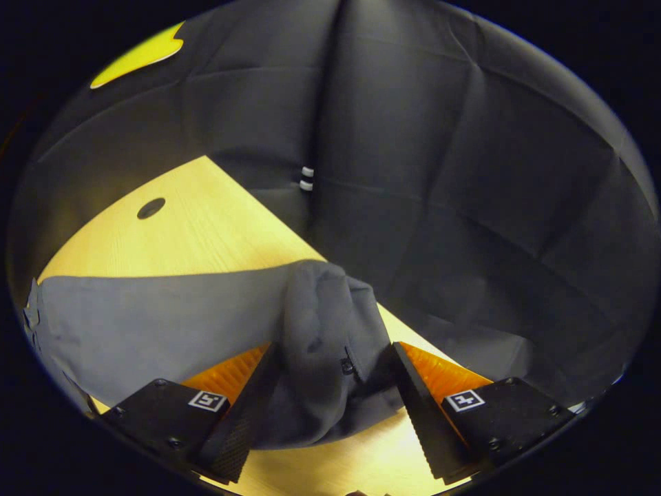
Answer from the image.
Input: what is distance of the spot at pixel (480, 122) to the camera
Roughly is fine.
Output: Depth: 246 millimetres.
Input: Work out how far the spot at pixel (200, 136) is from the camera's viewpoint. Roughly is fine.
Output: It's roughly 329 millimetres from the lens.
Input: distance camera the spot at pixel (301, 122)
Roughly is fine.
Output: 443 millimetres, roughly.
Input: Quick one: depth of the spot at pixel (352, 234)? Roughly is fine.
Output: It's about 515 millimetres away.
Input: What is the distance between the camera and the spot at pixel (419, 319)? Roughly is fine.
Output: It's 575 millimetres away.
